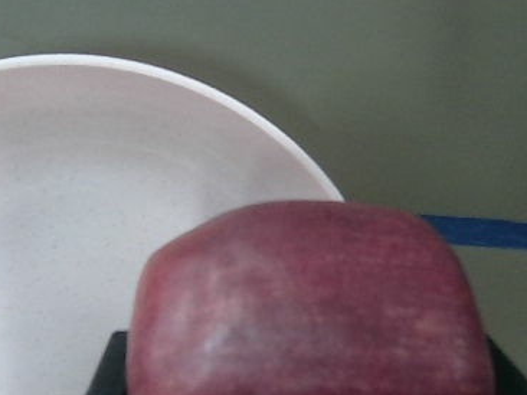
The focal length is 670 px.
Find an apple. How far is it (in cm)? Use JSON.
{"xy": [311, 382], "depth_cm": 12.0}
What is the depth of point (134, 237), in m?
0.224
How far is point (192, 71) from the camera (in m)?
0.220
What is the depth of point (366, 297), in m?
0.126
